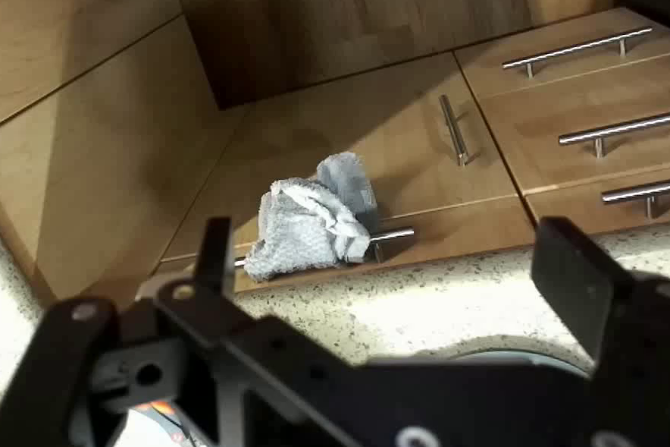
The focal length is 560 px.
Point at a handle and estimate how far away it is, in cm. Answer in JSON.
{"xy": [398, 234], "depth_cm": 51.3}
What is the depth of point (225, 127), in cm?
115.6
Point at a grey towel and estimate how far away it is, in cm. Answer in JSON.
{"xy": [311, 226], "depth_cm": 53.2}
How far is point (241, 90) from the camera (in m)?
1.264
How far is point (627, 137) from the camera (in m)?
0.566
